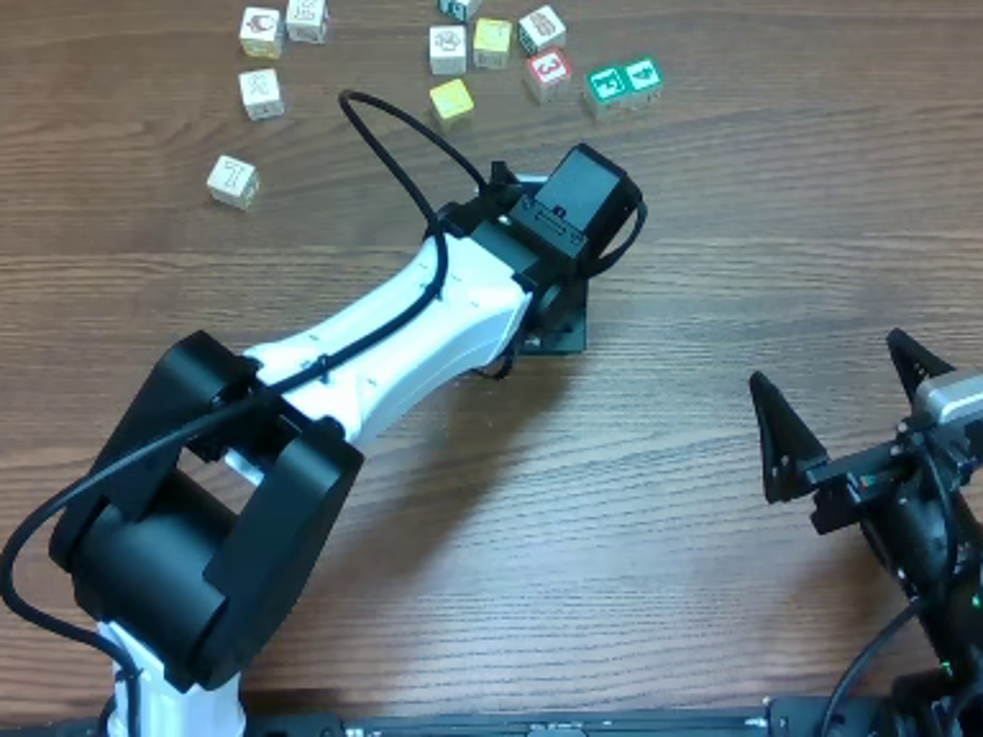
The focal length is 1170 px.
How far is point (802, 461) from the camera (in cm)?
67.9
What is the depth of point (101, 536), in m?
0.479
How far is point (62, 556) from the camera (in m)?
0.487
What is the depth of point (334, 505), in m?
0.464
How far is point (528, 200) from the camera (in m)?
0.705
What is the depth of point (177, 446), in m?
0.469
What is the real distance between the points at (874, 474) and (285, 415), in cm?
36.8
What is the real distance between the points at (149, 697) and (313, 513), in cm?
17.6
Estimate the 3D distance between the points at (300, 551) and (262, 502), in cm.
2.5
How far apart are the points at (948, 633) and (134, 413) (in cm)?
46.3
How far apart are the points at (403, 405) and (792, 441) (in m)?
0.263
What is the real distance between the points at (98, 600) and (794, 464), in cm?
39.0
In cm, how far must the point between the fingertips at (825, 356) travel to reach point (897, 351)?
5.0
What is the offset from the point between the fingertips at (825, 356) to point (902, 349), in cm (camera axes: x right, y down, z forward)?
5.0, -0.5, 0.1
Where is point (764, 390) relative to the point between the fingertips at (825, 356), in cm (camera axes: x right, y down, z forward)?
-4.5, 1.9, -2.3
